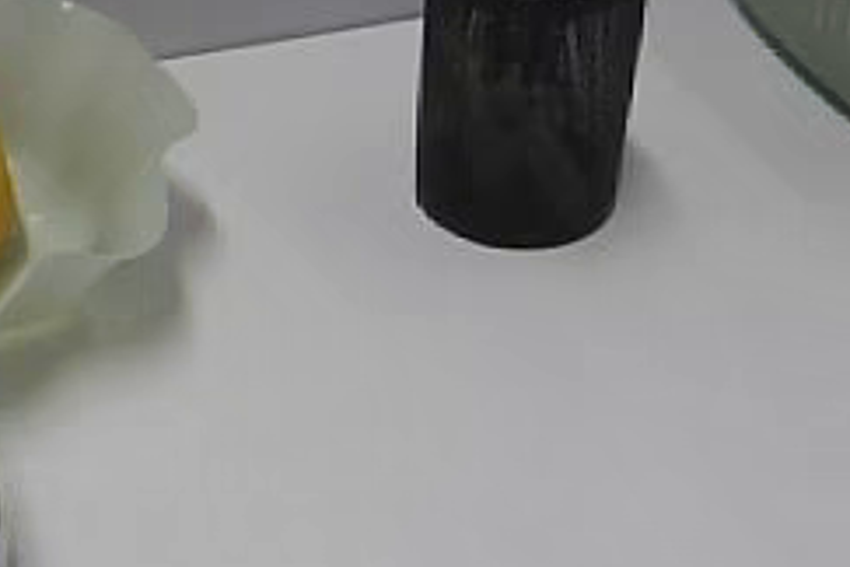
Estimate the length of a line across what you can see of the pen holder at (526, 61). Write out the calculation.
Physical size ≈ 7.4 cm
Edges: (420, 67), (630, 79)
Apparent size = √((630 − 420)² + (79 − 67)²) = 210 px
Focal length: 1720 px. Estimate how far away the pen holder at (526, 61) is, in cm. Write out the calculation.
Depth = focal length × physical size ÷ apparent size = 1720 × 7.4 ÷ 210 = 60.6 cm
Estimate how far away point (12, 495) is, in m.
0.531
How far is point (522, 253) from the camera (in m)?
0.633
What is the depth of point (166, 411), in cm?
56.2
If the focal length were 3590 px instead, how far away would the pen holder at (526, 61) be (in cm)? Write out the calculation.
Depth = focal length × physical size ÷ apparent size = 3590 × 7.4 ÷ 210 = 126.5 cm
